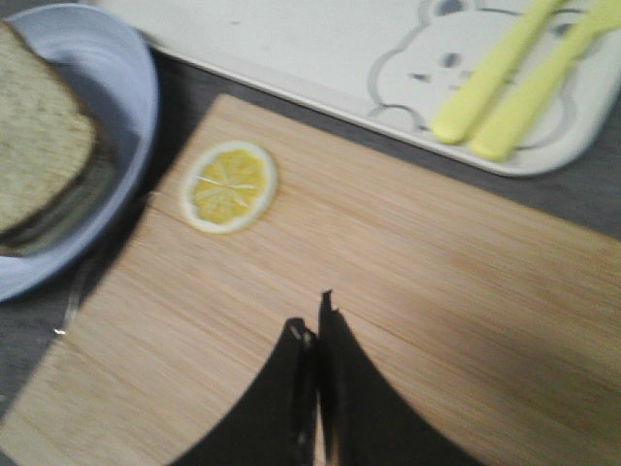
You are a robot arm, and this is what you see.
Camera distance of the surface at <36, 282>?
277mm

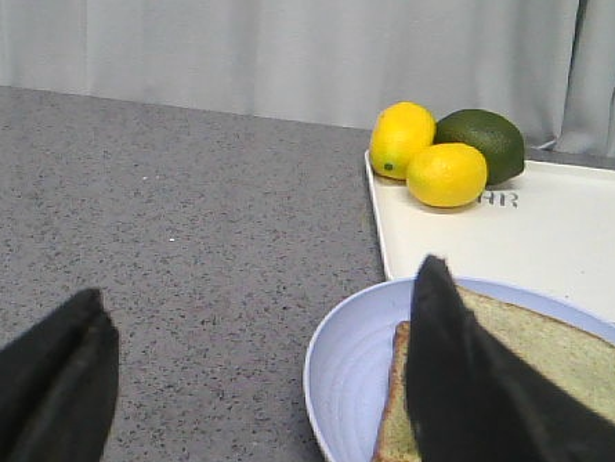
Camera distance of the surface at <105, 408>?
106mm

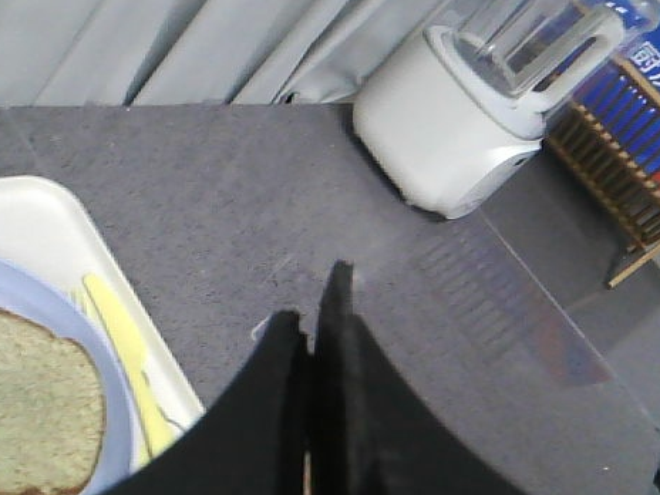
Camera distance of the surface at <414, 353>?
733mm

